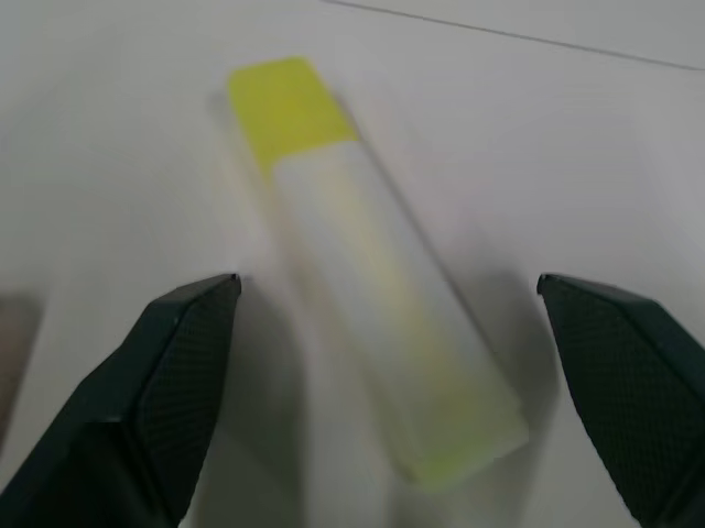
lens-to-surface at 457,211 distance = 120 millimeters
more distant of the surface at 466,264 / the surface at 508,480 = the surface at 466,264
the surface at 375,271 z distance from camera = 94 millimeters
